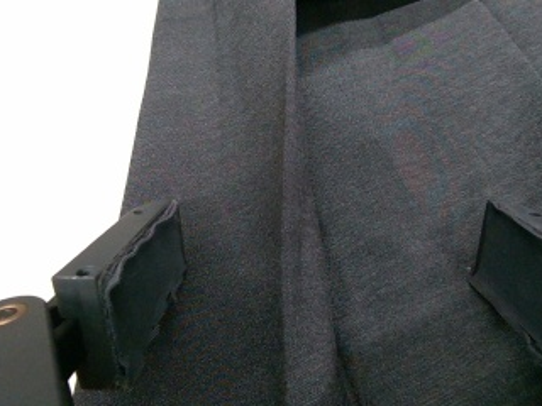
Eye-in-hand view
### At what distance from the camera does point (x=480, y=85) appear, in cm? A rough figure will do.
14 cm

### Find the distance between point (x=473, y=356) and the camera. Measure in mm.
89 mm

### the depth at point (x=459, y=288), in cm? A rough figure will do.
10 cm

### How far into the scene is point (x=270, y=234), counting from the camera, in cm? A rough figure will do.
12 cm

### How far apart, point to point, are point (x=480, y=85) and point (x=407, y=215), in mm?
71 mm

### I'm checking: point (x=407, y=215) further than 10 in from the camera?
no

